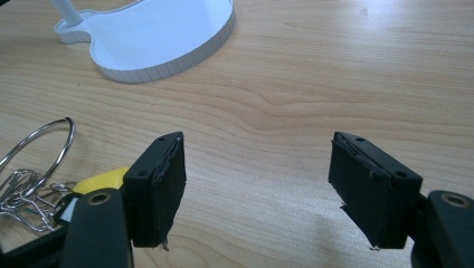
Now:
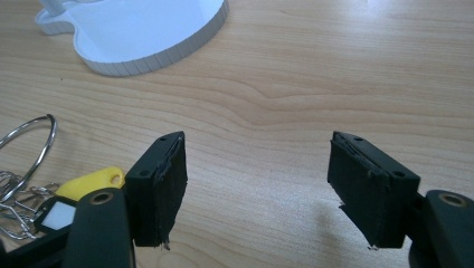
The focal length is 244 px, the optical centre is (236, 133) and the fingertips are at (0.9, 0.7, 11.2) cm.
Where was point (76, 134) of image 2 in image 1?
[91, 136]
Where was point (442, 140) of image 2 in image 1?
[435, 146]
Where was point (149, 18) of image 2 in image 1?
[161, 29]
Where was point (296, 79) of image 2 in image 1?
[299, 88]
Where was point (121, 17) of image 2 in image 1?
[134, 27]
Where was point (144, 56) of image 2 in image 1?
[156, 64]
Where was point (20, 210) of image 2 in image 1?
[42, 205]
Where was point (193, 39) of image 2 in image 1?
[202, 49]
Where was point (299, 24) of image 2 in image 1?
[302, 35]
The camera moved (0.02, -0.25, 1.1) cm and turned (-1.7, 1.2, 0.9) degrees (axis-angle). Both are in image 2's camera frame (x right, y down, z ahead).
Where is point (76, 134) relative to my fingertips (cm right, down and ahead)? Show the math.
In image 1: (91, 136)
Lens distortion: small
Without the rotation = (91, 136) rotated by (1.7, -1.2, -0.9) degrees = (84, 131)
Disparity in x = 84 - 76 = 8 px, too small to triangulate
Estimated depth ~ 19.4 cm
Right of the camera ~ -12.9 cm
Down from the camera ~ 0.1 cm
From the fingertips = (right, down, depth) - fingertips = (-12.9, 0.1, 19.4) - (0.9, 0.7, 11.2) = (-13.8, -0.6, 8.2) cm
Is that point where the fingertips would close? no
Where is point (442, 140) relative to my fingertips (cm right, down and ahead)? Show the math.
In image 1: (435, 146)
Lens distortion: small
Without the rotation = (435, 146) rotated by (1.7, -1.2, -0.9) degrees = (427, 136)
Disparity in x = 427 - 442 = -15 px
Pixels from centre = 427 - 236 = 191 px
Depth = (focal length * move right - pixels from centre * move ahead) / disparity = (244 * 0.02 - 191 * 1.1) / (-15) = (4.88 - 210.1) / (-15) = -205.22 / (-15) = 13.7 cm
Right of the camera = (x - centre x) * depth / focal length = (442 - 236) * 13.7 / 244 = 11.6 cm
Down from the camera = (y - centre y) * depth / focal length = (140 - 133) * 13.7 / 244 = 0.4 cm
From the fingertips = (right, down, depth) - fingertips = (11.6, 0.4, 13.7) - (0.9, 0.7, 11.2) = (10.7, -0.3, 2.5) cm
Is that point where the fingertips would close? no
